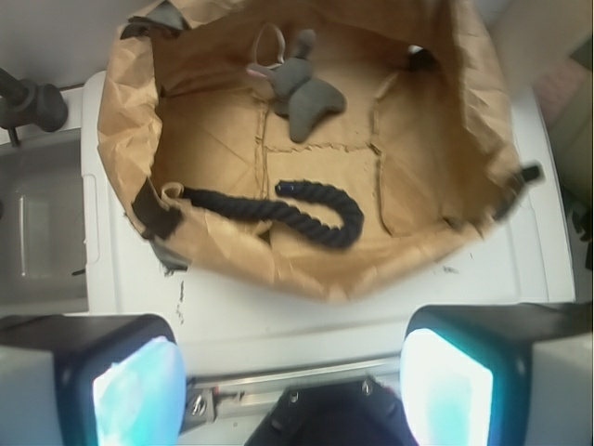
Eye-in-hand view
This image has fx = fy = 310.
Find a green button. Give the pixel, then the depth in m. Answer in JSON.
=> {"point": null, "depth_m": null}
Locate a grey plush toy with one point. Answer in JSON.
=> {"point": [306, 93]}
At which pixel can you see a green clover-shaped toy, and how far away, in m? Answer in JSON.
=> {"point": null, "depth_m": null}
